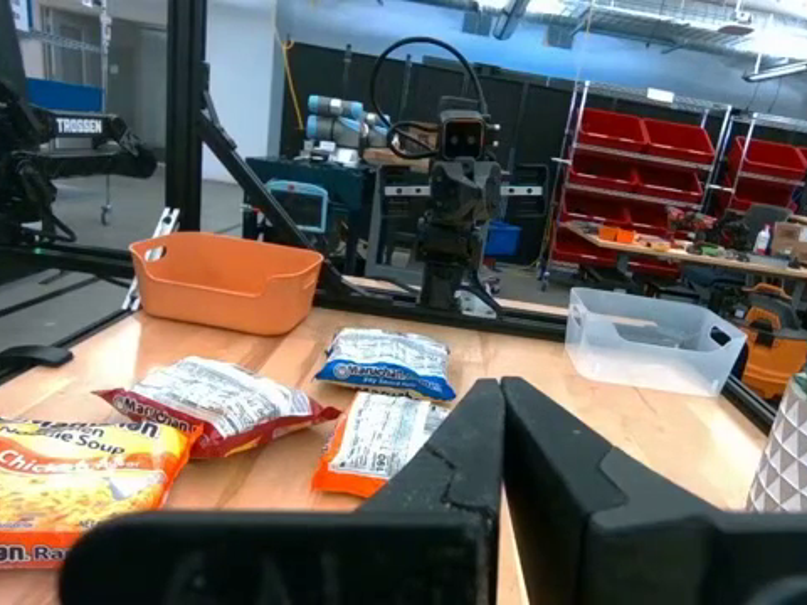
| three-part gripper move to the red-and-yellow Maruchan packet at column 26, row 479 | left 23.8 centimetres; down 13.7 centimetres; forward 14.5 centimetres |
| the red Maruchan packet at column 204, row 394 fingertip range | 34.8 centimetres |
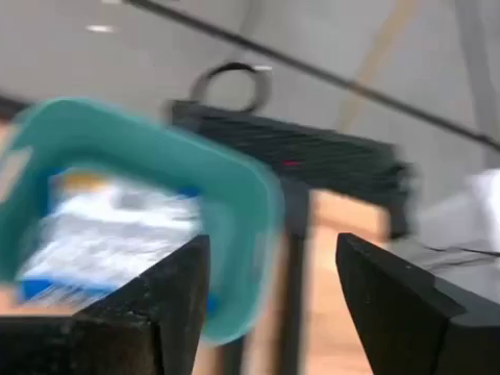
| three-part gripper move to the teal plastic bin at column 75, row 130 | left 14.4 centimetres; up 0.4 centimetres; forward 17.6 centimetres |
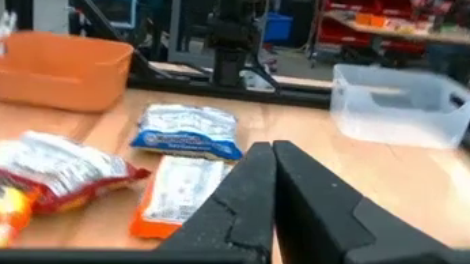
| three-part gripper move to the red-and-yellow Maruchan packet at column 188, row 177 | left 4.9 centimetres; down 18.1 centimetres; forward 27.2 centimetres |
